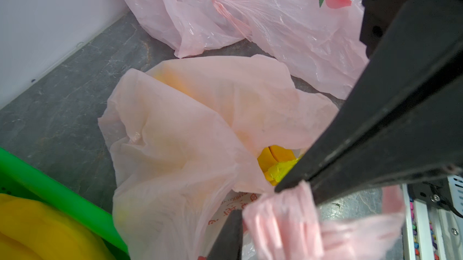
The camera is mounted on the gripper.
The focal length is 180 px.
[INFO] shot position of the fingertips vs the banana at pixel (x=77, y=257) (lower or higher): higher
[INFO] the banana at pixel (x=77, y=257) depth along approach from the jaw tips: 0.031 m
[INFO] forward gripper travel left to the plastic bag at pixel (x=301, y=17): 0.331 m
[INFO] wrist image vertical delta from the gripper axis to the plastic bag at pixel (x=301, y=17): 0.086 m up
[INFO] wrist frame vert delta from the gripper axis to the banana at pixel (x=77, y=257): 0.092 m down
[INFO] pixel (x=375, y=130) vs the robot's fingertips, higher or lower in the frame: higher
